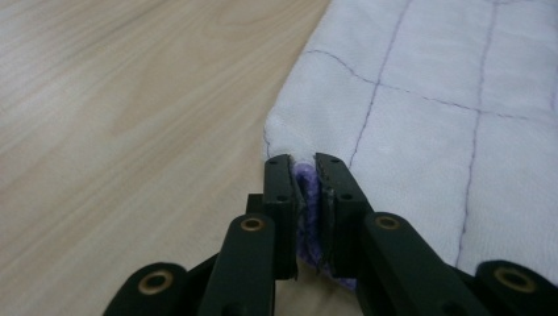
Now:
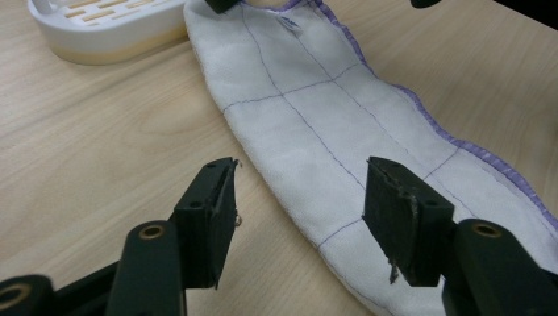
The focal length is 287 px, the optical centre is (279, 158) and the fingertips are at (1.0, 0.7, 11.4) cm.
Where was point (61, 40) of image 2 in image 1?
out of view
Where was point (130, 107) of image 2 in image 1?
[204, 5]
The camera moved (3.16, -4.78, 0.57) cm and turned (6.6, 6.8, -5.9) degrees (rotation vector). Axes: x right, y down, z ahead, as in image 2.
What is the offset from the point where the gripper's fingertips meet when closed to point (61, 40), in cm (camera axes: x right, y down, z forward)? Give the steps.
Match in image 1: out of view, so can't triangulate
Depth ≈ 17.0 cm
Right of the camera ≈ -13.1 cm
Down from the camera ≈ -7.1 cm
From the fingertips = (right, down, depth) − fingertips = (-13.1, -7.1, 17.0) − (1.0, 0.7, 11.4) = (-14.1, -7.8, 5.6) cm
Is that point where the fingertips would close? no
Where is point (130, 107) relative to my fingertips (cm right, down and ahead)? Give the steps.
Match in image 1: (204, 5)
Lens distortion: small
Without the rotation = (204, 5) rotated by (-6.6, -6.8, 5.9) degrees = (186, 32)
Shift in y = 32 − 107 = -75 px
Pixels from centre = 32 − 158 = -126 px
Depth = (focal length × move down − pixels from centre × move ahead) ÷ shift = (287 × (-4.78) − (-126) × 0.57) ÷ (-75) = (-1371.86 − (-71.82)) ÷ (-75) = -1300.04 ÷ (-75) = 17.3 cm
Right of the camera = (x − centre x) × depth ÷ focal length = (130 − 279) × 17.3 ÷ 287 = -9.0 cm
Down from the camera = (y − centre y) × depth ÷ focal length = (107 − 158) × 17.3 ÷ 287 = -3.1 cm
From the fingertips = (right, down, depth) − fingertips = (-9.0, -3.1, 17.3) − (1.0, 0.7, 11.4) = (-10.0, -3.8, 5.9) cm
Is that point where the fingertips would close? no
